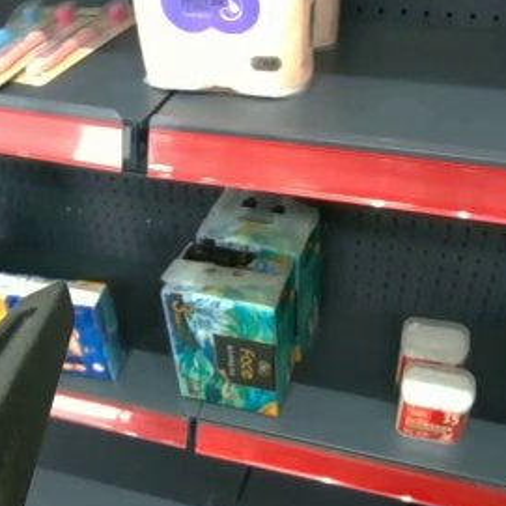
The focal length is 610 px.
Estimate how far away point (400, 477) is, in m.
0.708
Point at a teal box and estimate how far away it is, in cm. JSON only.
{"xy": [224, 290], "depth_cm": 65.6}
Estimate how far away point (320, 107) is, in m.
0.518
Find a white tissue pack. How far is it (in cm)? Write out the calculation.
Location: (221, 28)
Endpoints: (140, 39), (312, 39)
Apparent size = 312 - 140 = 172 px
Actual size ≈ 14.9 cm
Depth = focal length · actual size / apparent size = 610 · 14.9 / 172 = 52.8 cm
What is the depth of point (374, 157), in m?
0.467
